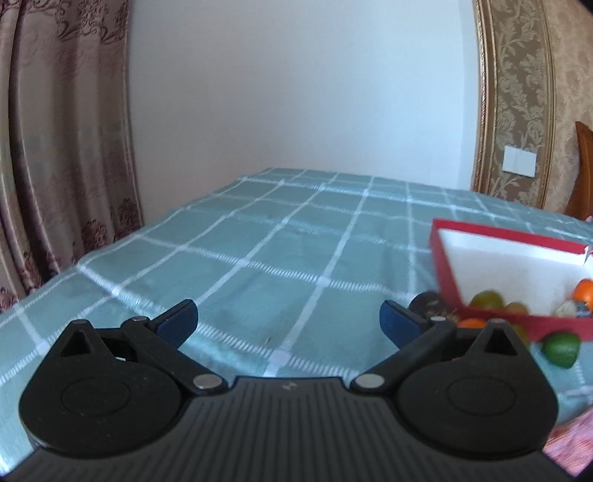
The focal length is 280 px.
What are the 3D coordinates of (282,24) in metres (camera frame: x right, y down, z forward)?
(-0.018, -0.652, 0.676)

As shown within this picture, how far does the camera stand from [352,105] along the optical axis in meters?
0.76

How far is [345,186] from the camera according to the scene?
55.6 centimetres

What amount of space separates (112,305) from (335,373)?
0.642 ft

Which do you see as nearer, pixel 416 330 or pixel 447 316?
pixel 416 330

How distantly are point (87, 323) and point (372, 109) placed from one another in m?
0.86

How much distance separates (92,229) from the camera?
2.440 feet

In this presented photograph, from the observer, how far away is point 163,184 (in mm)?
909

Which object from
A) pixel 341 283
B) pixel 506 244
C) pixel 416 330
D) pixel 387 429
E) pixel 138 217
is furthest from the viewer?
pixel 138 217

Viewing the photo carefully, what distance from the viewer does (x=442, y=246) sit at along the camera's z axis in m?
0.25

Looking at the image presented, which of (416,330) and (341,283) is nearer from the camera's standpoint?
(416,330)

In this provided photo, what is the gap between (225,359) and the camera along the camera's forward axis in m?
0.17

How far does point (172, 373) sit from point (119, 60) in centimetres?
106.3

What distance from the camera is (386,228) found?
0.36 m

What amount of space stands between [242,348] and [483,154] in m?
0.87

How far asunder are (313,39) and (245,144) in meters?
0.40

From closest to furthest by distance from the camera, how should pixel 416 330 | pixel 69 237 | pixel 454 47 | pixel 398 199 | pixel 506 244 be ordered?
pixel 416 330 < pixel 506 244 < pixel 398 199 < pixel 69 237 < pixel 454 47

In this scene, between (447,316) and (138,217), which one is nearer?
(447,316)

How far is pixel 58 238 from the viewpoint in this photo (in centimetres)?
50.9

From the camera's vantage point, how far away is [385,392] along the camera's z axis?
0.188ft

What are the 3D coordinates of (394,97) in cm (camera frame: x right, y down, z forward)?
(32.5, -42.1, 73.2)

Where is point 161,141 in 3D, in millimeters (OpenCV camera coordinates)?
(-443, -321, 849)

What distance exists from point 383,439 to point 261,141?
0.86m
